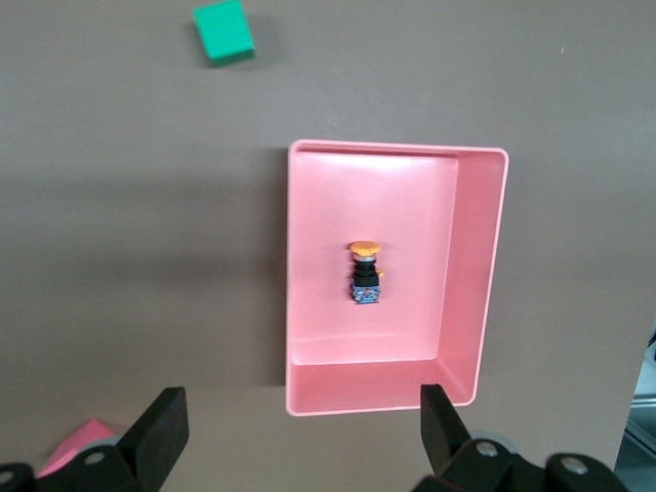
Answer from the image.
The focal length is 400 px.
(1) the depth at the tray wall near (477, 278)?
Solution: 49.5 centimeters
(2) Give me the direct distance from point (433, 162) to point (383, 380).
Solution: 30.3 centimeters
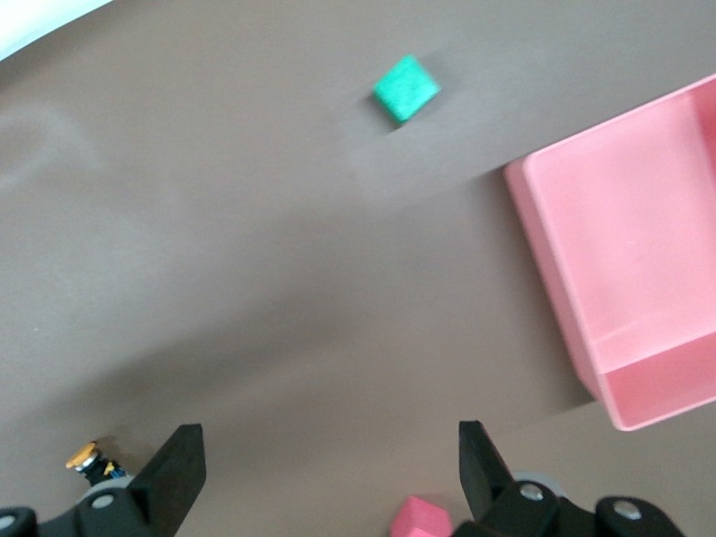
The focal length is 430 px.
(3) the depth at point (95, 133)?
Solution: 50.4 centimeters
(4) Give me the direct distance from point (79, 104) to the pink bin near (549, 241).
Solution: 54.7 centimeters
